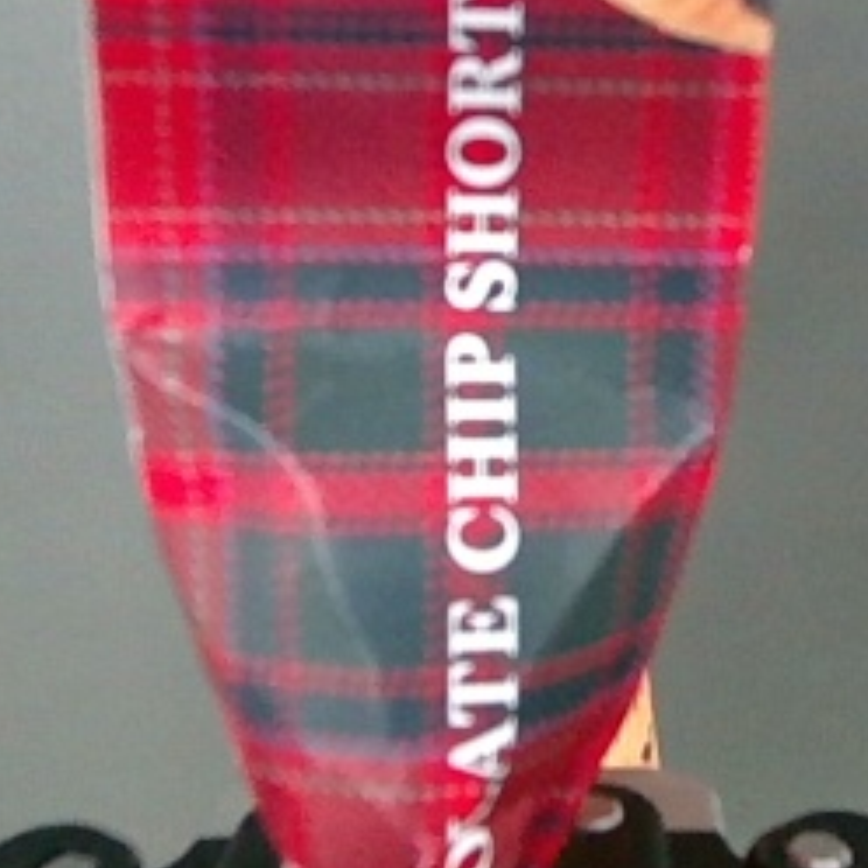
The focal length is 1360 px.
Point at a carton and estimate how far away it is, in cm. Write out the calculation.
Pixel: (435, 169)
Edge pixels: (103, 255), (750, 255)
Size in the image = 750 − 103 = 647 px
Physical size ≈ 3.8 cm
Distance = focal length × physical size ÷ size in the image = 1360 × 3.8 ÷ 647 = 8.0 cm
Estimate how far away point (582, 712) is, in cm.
8.5
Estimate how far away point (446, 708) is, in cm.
8.1
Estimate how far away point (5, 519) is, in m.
0.384
